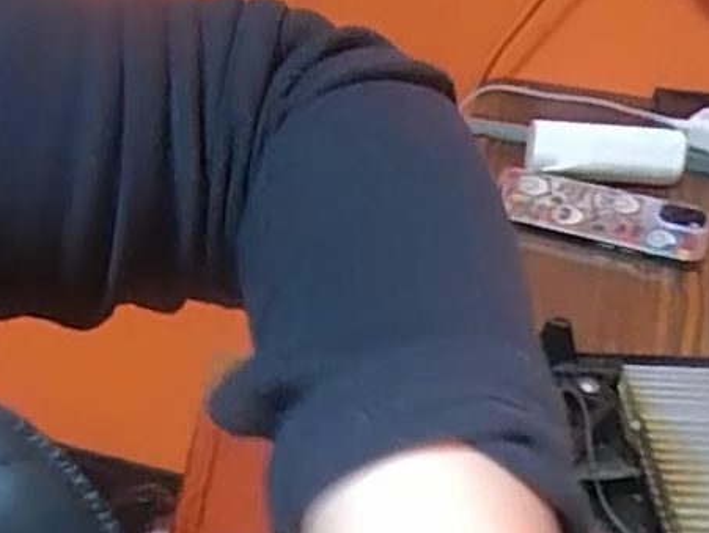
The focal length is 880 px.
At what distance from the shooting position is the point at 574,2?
684mm

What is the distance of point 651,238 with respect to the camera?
1.782 ft

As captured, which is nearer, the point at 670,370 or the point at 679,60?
the point at 670,370

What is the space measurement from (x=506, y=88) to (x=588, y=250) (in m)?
0.24

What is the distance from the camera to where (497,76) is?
0.72 meters

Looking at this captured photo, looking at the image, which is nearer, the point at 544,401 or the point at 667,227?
the point at 544,401

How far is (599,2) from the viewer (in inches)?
27.63

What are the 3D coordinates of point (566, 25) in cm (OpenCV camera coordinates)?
(17.1, -19.4, 71.4)

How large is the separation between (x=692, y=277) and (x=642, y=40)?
1.094 ft

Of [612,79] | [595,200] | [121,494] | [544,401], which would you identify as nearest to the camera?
[544,401]

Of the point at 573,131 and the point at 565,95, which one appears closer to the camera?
the point at 573,131

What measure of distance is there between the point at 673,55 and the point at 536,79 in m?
0.14

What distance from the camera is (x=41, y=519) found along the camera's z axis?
740mm

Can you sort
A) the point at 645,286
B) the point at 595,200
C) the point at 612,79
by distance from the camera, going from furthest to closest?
the point at 612,79
the point at 595,200
the point at 645,286

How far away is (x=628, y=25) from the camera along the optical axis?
2.466ft

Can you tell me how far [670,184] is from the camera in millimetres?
603

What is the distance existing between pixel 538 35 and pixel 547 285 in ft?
0.84

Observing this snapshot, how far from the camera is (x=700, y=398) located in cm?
38.8

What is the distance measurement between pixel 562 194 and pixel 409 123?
0.36 meters

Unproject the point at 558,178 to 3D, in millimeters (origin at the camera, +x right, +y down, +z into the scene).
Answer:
(139, -60, 600)

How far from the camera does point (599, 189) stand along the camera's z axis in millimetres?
589

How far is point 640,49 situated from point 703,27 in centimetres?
5.5

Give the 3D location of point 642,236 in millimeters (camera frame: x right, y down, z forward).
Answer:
(179, -19, 545)
